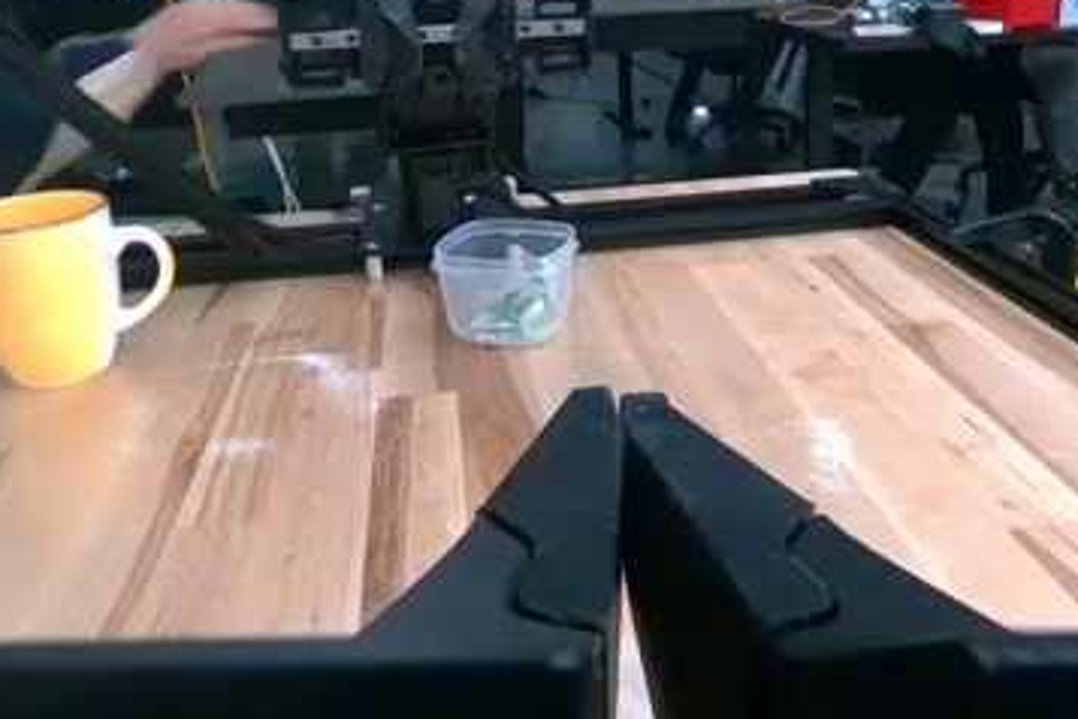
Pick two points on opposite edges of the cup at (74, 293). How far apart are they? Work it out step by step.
Physical size ~ 11.4 cm
Endpoints: (41, 194), (99, 368)
Apparent size = sqrt((99 - 41)**2 + (368 - 194)**2) = 183 px
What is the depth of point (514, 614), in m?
0.060
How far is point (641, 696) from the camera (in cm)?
33.2
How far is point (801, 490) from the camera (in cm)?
44.5
